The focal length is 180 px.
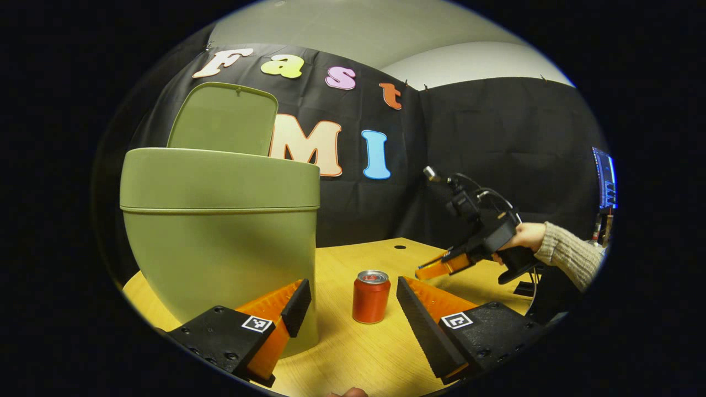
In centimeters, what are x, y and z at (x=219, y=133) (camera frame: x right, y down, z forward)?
(-20.1, -11.9, 19.3)

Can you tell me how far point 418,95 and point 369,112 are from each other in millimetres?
563

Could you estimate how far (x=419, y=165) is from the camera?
3.211 ft

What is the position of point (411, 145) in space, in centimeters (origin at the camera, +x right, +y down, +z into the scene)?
(34.5, -37.8, 94.1)

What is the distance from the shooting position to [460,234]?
0.836 m

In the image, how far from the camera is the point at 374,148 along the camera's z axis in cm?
84.2

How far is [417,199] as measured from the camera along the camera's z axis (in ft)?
3.268

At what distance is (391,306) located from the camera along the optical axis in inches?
11.56

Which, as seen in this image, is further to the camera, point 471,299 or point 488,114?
point 488,114

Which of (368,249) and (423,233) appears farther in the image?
(423,233)

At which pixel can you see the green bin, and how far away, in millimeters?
(220, 231), 99 millimeters

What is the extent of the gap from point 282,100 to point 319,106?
17.8cm

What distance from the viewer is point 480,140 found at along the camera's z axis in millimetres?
743

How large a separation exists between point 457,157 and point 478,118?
0.325m

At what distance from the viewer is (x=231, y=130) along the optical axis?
8.18 inches

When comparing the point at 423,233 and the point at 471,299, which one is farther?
the point at 423,233

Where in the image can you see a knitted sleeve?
[571, 256]

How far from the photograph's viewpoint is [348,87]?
0.770m

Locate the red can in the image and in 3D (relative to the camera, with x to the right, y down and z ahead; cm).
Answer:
[371,296], at (2.8, 15.4, 22.0)

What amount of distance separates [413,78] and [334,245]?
144.9cm
